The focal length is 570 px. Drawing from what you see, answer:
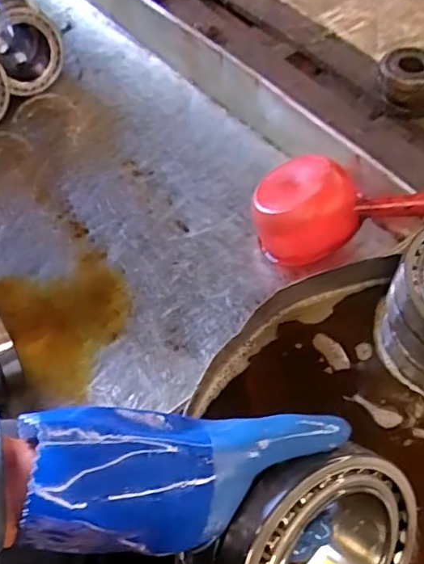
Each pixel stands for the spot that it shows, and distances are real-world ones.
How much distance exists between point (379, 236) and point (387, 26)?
73.2cm

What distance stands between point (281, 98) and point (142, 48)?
332 millimetres

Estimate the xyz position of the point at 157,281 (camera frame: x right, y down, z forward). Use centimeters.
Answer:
(-8.4, 0.9, 88.4)

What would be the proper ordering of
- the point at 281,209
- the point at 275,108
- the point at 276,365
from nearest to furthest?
1. the point at 276,365
2. the point at 281,209
3. the point at 275,108

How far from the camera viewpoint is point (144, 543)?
324 millimetres

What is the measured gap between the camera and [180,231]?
929 millimetres

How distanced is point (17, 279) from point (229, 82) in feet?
1.605

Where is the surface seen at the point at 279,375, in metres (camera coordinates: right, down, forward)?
(0.070, 0.100, 0.573)

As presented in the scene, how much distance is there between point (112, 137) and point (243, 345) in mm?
590

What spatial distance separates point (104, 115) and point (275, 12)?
43.6cm

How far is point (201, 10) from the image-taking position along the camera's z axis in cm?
129.1

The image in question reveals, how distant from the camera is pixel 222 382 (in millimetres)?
566

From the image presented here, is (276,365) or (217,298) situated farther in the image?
(217,298)

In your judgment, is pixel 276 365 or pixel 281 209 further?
pixel 281 209

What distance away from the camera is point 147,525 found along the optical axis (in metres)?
0.319

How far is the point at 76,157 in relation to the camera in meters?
1.060

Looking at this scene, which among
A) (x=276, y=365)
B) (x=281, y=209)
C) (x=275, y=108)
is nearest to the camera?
(x=276, y=365)

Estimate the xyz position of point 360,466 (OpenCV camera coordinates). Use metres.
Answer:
(0.099, 0.124, 0.357)

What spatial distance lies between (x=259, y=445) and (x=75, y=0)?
1.171m

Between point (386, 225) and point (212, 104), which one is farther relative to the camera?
point (212, 104)

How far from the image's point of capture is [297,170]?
844 millimetres

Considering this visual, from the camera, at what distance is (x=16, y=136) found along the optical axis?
3.658 ft

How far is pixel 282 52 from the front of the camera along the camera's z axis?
1226 mm
